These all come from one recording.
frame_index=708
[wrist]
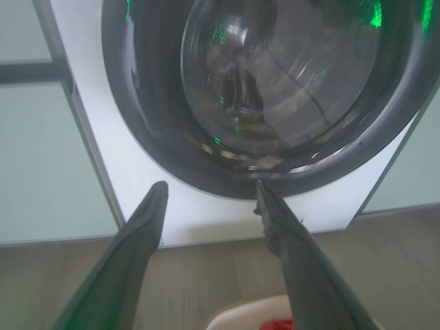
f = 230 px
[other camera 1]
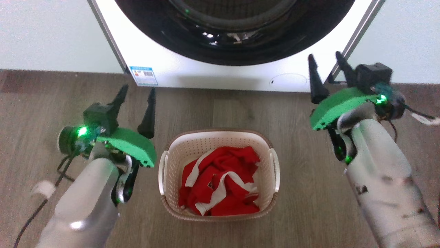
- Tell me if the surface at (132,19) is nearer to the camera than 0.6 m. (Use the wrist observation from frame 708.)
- Yes.
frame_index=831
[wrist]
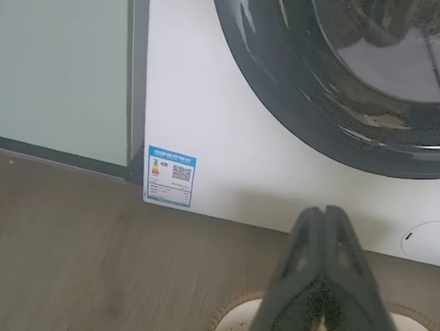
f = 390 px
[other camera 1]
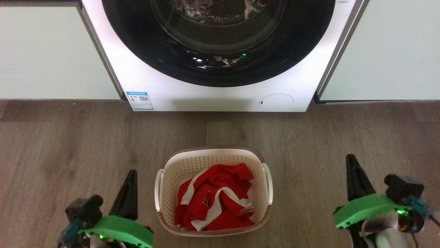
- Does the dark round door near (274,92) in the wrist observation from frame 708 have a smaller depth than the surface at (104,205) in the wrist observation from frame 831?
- Yes.
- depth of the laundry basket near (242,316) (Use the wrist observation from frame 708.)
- 0.391 m.
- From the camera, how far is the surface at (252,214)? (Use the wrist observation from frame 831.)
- 0.674 m.
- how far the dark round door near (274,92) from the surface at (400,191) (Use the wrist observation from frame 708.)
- 0.522 m.
